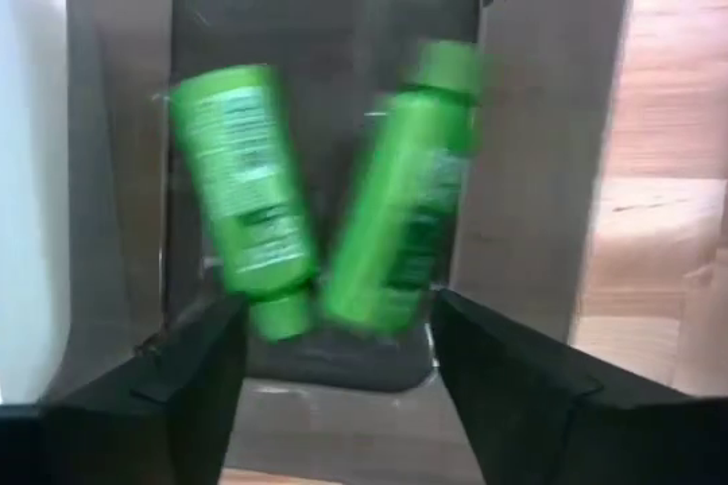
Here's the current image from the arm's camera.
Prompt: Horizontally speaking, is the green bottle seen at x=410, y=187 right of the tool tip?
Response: Yes.

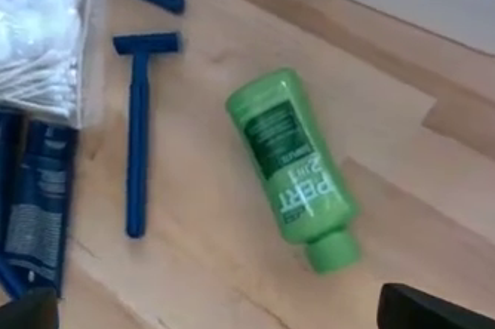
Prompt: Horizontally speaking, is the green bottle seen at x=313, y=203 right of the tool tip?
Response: Yes.

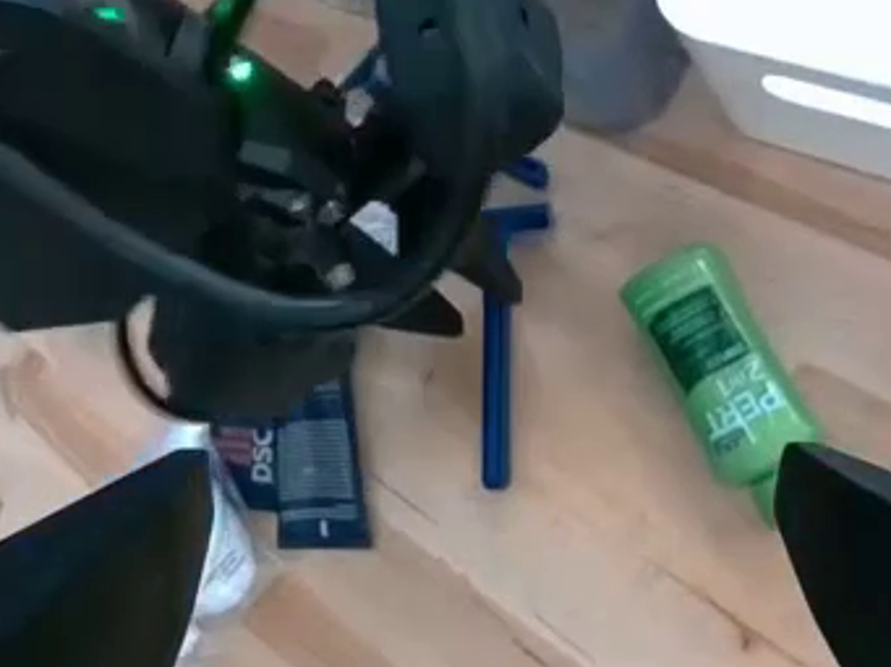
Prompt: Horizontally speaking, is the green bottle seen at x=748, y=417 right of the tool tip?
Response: Yes.

